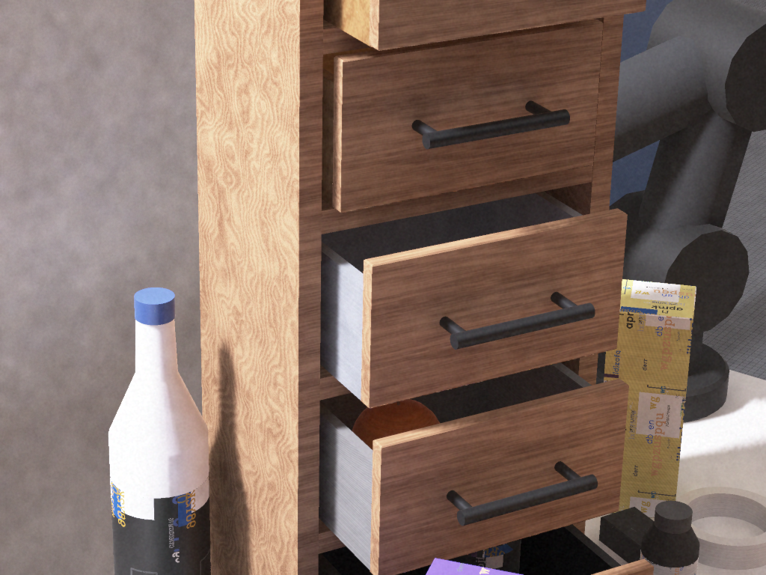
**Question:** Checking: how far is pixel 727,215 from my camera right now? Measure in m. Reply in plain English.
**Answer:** 4.01 m from the camera.

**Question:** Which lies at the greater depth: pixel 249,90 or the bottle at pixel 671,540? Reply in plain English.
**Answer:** My answer is the bottle at pixel 671,540.

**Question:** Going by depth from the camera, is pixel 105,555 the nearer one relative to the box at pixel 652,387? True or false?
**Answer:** False.

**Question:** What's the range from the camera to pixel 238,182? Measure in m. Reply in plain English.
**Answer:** 1.41 m.

